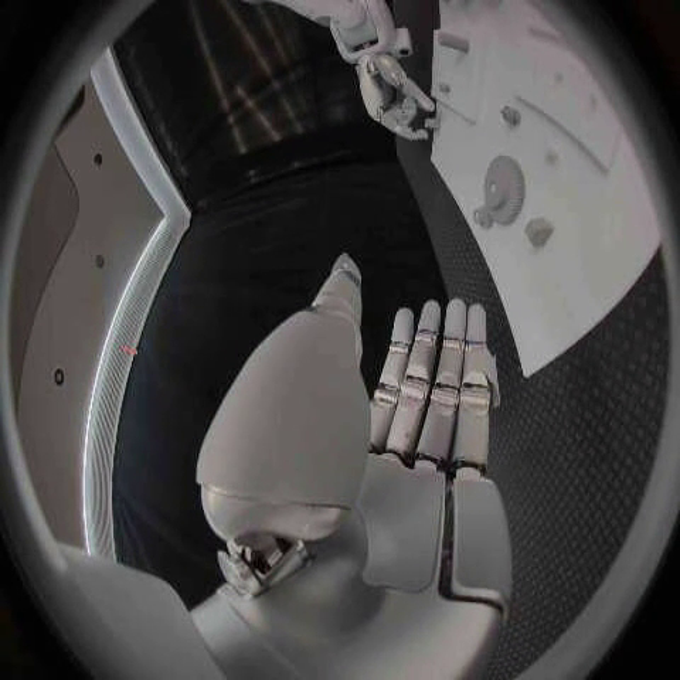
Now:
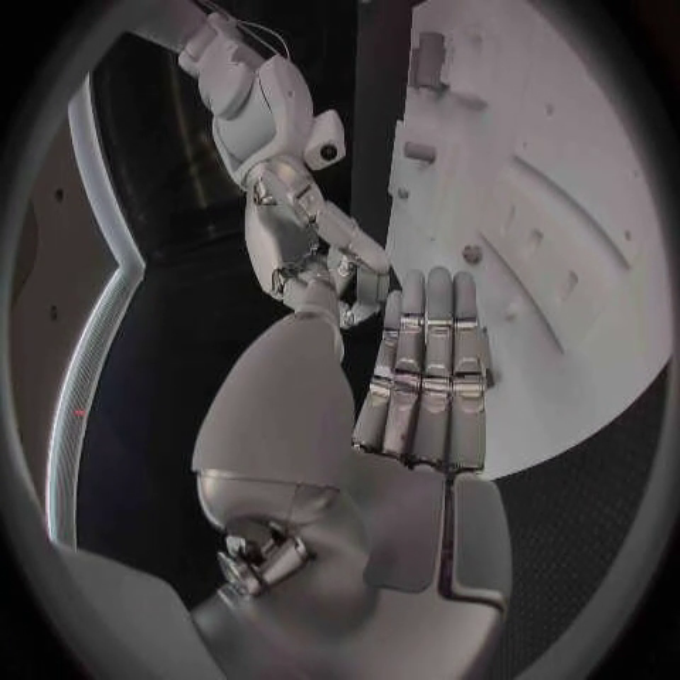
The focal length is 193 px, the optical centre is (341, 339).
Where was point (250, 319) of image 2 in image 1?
[292, 250]
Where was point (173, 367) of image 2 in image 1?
[216, 299]
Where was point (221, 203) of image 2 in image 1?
[260, 147]
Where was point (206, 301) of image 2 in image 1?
[248, 238]
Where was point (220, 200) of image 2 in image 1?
[258, 145]
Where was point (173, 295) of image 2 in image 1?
[216, 237]
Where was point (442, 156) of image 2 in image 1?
[474, 43]
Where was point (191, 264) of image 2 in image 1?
[233, 208]
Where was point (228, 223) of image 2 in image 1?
[269, 166]
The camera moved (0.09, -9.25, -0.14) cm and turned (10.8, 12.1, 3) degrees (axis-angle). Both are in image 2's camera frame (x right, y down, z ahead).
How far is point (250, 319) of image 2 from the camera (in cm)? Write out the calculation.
Same point in image 1: (292, 250)
Lens distortion: too large to triangulate
Depth ≈ 95.2 cm
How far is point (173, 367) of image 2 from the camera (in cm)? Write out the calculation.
Same point in image 1: (216, 299)
Lens distortion: too large to triangulate
Depth ≈ 78.2 cm
